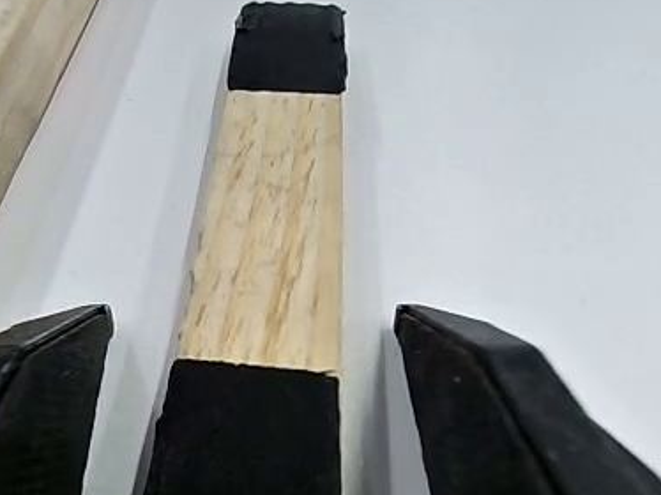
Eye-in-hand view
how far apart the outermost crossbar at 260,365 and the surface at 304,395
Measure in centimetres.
0.8cm.

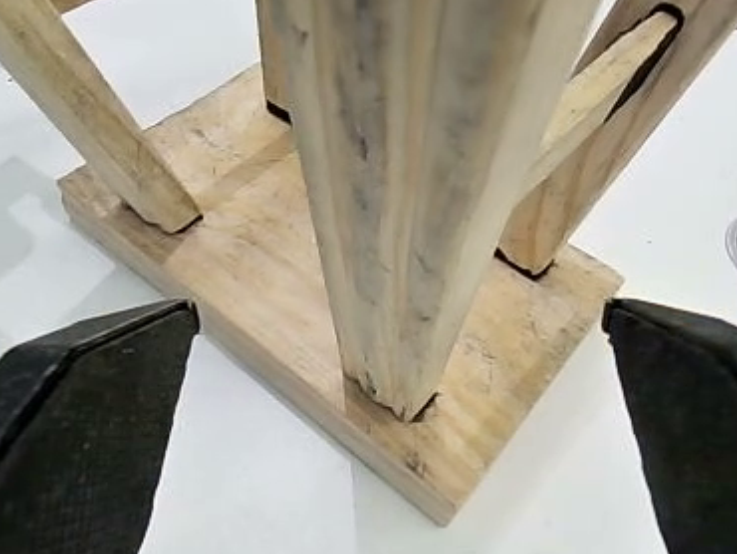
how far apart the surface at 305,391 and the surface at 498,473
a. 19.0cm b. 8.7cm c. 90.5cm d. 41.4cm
b. 8.7cm

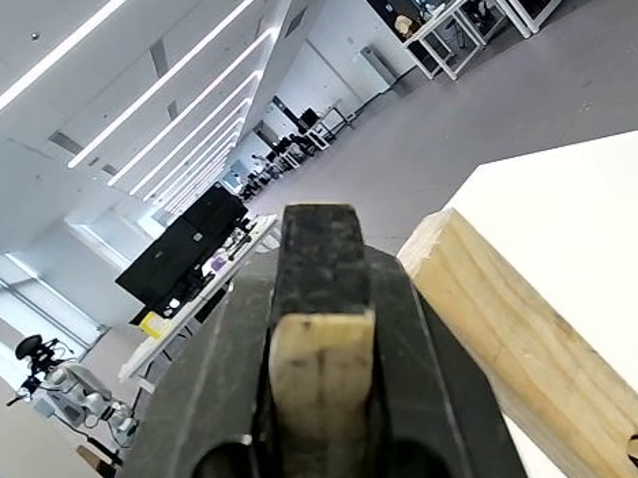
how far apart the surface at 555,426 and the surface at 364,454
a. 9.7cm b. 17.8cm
a. 9.7cm

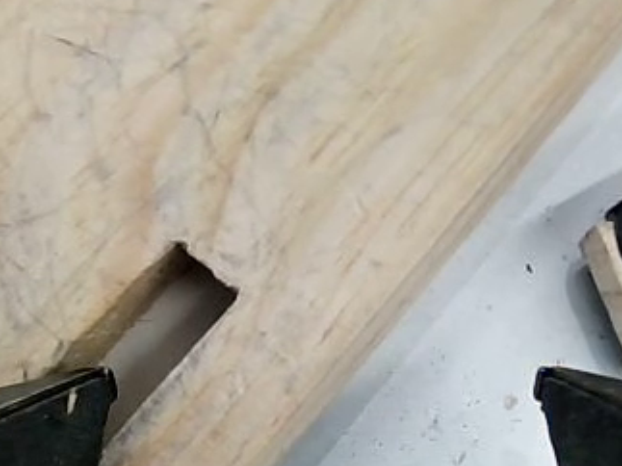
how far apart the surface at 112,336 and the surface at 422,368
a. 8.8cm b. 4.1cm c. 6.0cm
c. 6.0cm

